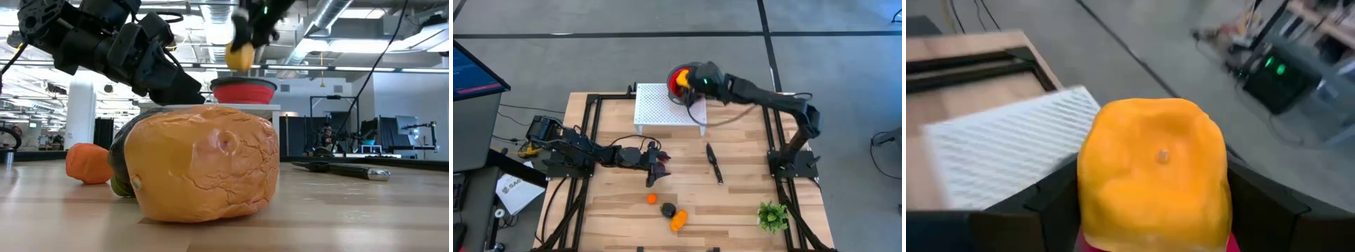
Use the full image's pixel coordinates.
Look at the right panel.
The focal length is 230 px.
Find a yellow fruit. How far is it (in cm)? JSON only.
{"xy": [1155, 176], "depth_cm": 8.9}
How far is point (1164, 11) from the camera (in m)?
3.110
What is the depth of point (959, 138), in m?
0.269
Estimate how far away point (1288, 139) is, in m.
2.107
